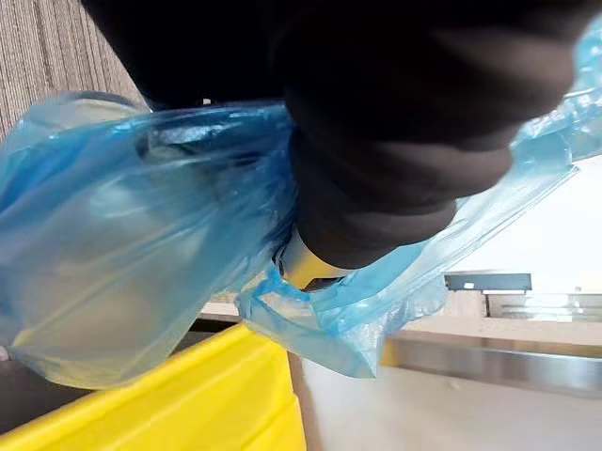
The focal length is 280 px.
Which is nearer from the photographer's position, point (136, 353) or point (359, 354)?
point (136, 353)

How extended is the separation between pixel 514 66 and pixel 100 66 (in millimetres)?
669

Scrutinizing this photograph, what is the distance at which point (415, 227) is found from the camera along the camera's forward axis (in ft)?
0.236

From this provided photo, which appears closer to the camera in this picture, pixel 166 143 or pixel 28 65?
pixel 166 143

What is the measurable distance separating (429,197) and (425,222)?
13mm

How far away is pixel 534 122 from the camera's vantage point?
118 millimetres

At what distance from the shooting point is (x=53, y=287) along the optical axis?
91 millimetres

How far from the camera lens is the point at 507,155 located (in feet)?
0.195

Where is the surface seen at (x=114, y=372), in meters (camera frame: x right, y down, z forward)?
(-0.073, 0.052, 0.108)

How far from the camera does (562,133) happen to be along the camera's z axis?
4.86 inches

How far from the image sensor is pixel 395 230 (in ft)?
0.233

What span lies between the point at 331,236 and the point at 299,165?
0.021 meters

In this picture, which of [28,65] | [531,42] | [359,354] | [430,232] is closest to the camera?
[531,42]

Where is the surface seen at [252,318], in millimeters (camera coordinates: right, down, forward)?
(-28, 43, 146)

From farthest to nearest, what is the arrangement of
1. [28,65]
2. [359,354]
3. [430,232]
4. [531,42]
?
1. [28,65]
2. [359,354]
3. [430,232]
4. [531,42]

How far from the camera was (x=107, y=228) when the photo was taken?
3.32 inches

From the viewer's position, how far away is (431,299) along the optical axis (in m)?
0.155

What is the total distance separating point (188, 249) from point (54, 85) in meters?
0.562

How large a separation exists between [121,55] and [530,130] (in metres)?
0.152

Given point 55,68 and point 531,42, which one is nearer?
point 531,42

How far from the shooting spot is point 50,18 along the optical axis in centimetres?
44.9

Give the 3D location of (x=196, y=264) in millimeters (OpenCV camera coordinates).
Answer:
(-40, 10, 101)
